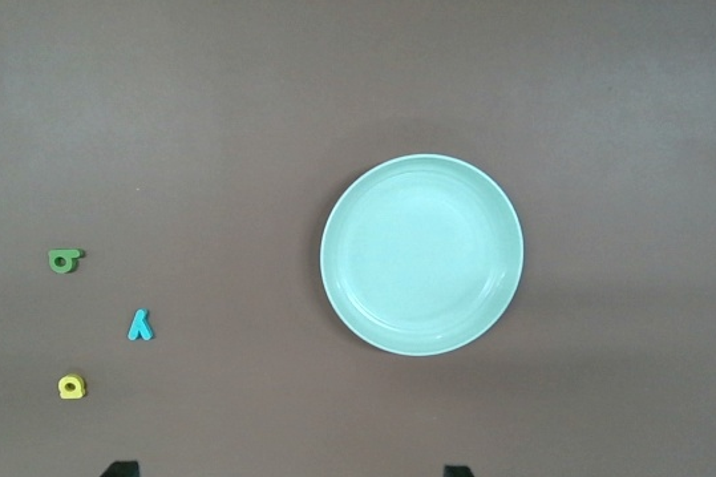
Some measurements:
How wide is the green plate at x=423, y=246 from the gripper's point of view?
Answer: 198 millimetres or so.
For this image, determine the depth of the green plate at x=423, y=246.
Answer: Somewhere near 522 millimetres.
